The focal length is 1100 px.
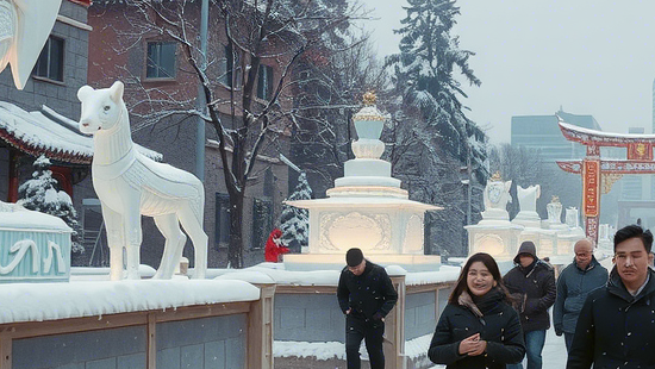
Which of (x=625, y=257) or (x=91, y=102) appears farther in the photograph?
(x=91, y=102)

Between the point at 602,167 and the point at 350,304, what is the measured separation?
141ft

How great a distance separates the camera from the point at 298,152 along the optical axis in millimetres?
45198

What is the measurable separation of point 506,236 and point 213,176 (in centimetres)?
1289

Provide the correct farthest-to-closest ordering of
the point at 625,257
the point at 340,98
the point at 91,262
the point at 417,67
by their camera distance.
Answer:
the point at 417,67, the point at 340,98, the point at 91,262, the point at 625,257

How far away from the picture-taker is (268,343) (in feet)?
30.5

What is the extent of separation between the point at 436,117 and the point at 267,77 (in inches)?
559

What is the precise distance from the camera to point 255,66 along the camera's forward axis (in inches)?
820

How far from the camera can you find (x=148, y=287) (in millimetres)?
7300

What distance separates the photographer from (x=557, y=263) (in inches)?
1356

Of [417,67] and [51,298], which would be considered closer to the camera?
[51,298]

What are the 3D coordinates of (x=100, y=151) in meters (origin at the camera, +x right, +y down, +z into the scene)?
(-1.75, -0.26, 8.69)

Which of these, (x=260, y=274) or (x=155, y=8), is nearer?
(x=260, y=274)

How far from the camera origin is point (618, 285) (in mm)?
5434

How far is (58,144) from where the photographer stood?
20.8 m

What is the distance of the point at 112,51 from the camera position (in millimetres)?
35398

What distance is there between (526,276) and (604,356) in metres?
6.67

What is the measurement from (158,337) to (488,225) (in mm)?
19775

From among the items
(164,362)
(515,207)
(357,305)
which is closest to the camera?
(164,362)

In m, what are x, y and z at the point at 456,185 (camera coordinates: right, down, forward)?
(6.04, 0.04, 51.12)

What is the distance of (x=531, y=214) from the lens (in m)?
33.9

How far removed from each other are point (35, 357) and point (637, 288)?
3.20m

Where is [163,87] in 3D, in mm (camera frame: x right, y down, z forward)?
(-5016, -2999, 34235)
